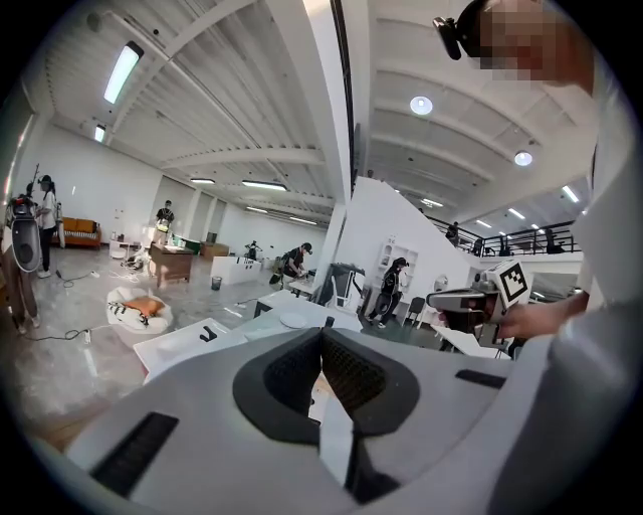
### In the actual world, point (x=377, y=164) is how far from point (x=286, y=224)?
Straight line: 17.0 feet.

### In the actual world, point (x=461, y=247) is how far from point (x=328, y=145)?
Straight line: 22.2 feet.

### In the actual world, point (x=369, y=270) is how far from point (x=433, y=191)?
Straight line: 21.5 feet.

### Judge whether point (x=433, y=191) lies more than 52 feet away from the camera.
no

